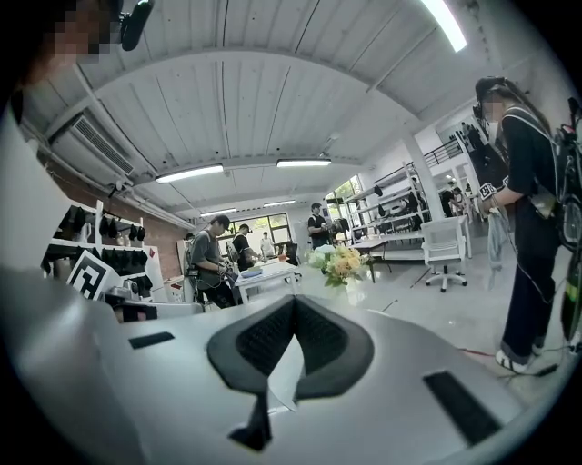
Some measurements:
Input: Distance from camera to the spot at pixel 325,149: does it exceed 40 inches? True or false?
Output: true
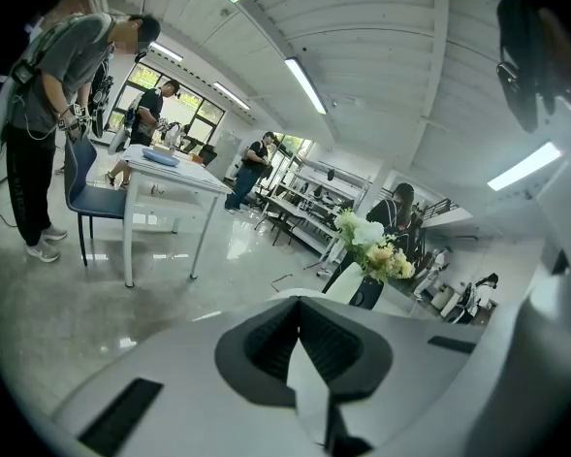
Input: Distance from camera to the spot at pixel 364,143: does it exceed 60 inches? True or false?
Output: true
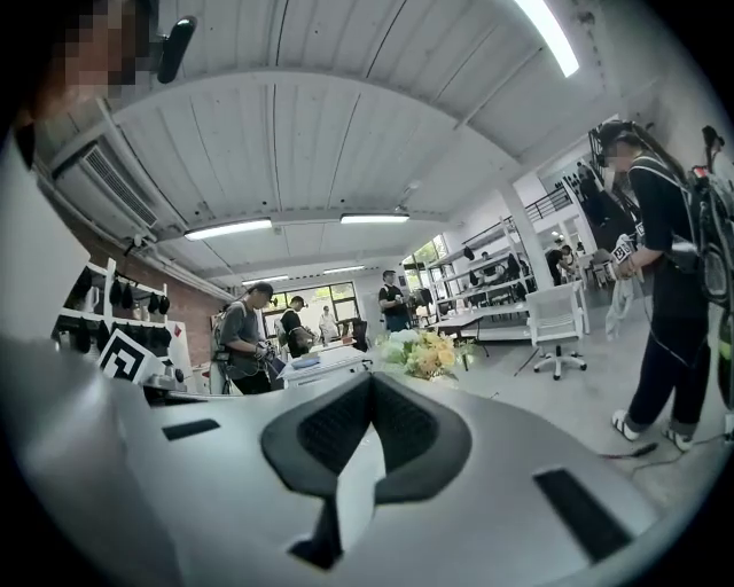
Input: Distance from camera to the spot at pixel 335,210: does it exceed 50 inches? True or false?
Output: true
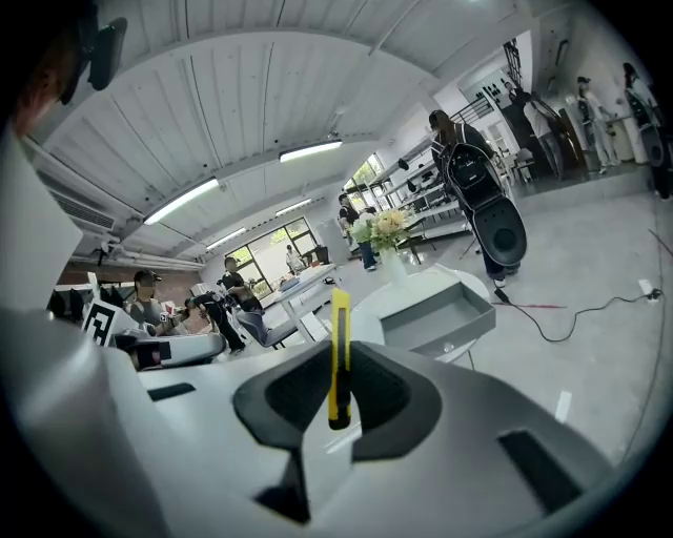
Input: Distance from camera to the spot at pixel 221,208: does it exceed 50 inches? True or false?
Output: true
